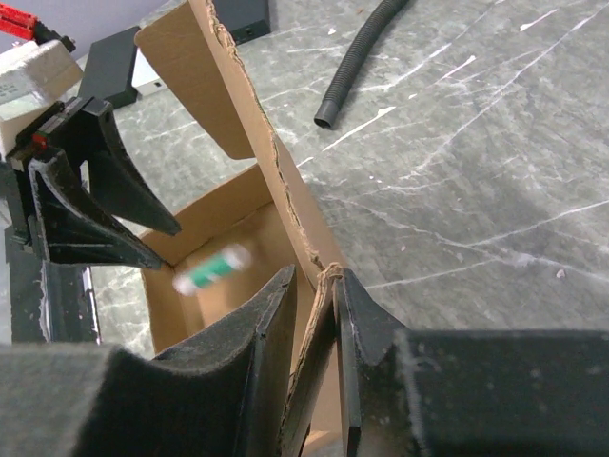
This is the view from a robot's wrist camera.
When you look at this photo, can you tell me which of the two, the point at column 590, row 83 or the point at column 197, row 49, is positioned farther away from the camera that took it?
the point at column 590, row 83

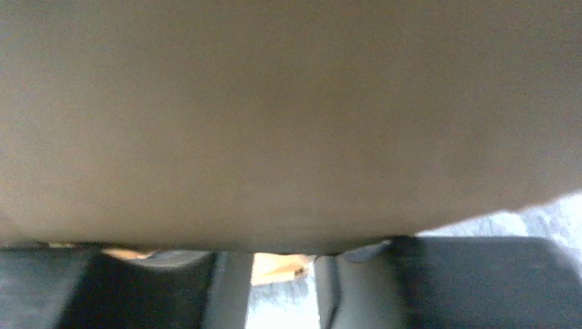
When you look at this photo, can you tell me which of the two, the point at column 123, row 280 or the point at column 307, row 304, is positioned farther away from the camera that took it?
the point at column 307, row 304

